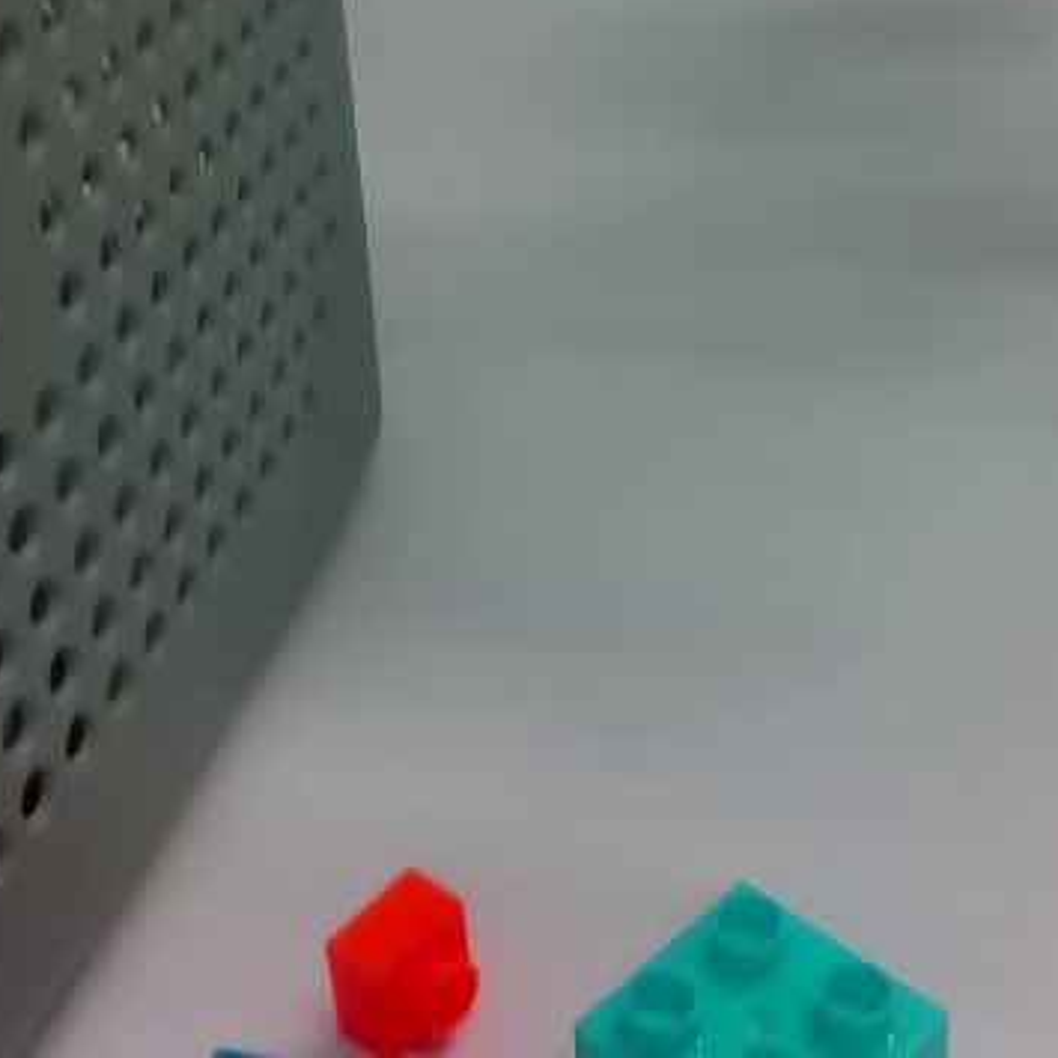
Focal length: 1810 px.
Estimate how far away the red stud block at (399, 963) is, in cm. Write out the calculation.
True size ≈ 1.8 cm
Edge pixels: (329, 975), (473, 952)
Size in pixels = √((473 - 329)² + (975 - 952)²) = 146 px
Depth = focal length × true size / size in pixels = 1810 × 1.8 / 146 = 22.3 cm
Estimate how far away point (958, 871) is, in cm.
24.4
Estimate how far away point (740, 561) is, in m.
0.309
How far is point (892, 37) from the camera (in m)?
0.520
